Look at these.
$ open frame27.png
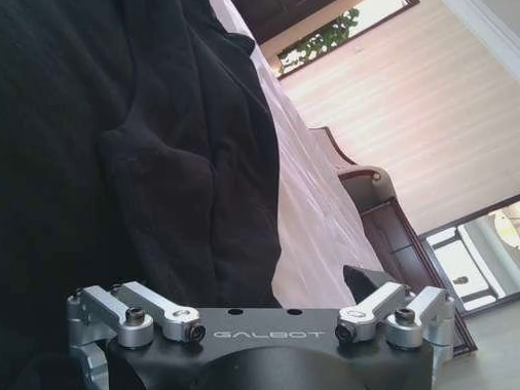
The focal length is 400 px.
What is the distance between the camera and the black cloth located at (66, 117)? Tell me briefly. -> Roughly 17.9 cm.
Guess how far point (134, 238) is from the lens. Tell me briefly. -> Point (134, 238) sits about 19.0 cm away.
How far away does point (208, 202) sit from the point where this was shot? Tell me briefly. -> Around 25.0 cm.
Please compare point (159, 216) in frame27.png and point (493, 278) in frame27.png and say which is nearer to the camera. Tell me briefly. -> Point (159, 216) in frame27.png is nearer the lens.
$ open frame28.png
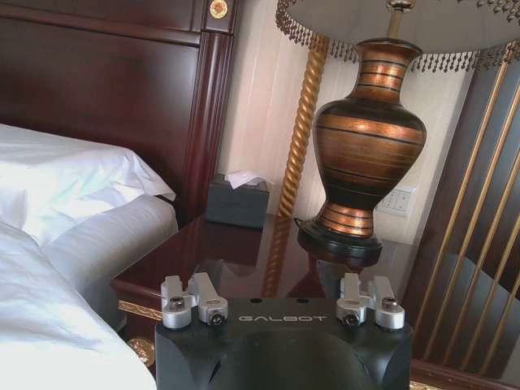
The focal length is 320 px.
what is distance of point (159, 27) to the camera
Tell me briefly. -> Maybe 86.7 cm.
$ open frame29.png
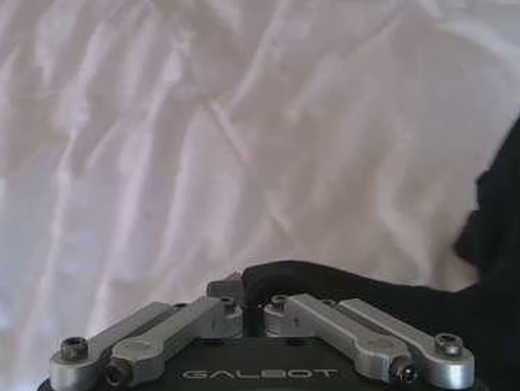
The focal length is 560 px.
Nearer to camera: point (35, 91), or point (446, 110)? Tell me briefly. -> Point (446, 110) is closer to the camera.
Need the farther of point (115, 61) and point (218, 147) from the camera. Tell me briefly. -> Point (115, 61), by depth.
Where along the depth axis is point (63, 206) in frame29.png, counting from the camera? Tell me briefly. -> Point (63, 206) in frame29.png sits about 57.7 cm away.
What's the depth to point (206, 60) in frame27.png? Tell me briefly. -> It's roughly 35.4 cm from the lens.
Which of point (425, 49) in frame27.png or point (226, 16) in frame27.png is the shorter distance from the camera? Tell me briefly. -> Going with point (226, 16) in frame27.png.
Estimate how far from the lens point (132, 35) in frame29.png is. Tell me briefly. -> Point (132, 35) in frame29.png sits about 86.7 cm away.
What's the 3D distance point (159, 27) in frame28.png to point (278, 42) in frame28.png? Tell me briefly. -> The distance is about 33.5 cm.
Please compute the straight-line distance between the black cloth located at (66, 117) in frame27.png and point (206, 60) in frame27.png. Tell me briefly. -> My estimate is 19.9 cm.
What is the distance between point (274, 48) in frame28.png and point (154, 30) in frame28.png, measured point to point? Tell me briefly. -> Somewhere around 33.7 cm.
